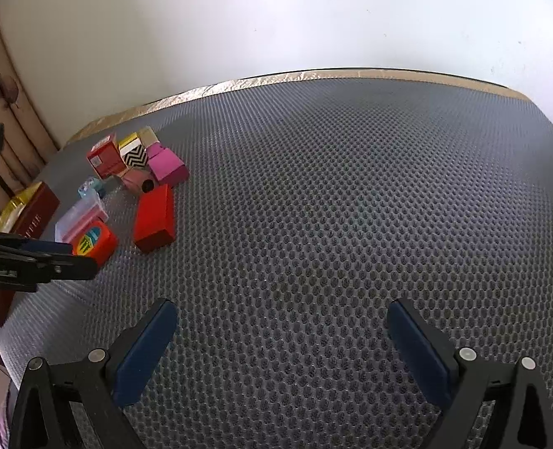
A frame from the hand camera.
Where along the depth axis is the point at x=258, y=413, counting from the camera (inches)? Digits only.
4.1
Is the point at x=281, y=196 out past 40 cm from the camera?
No.
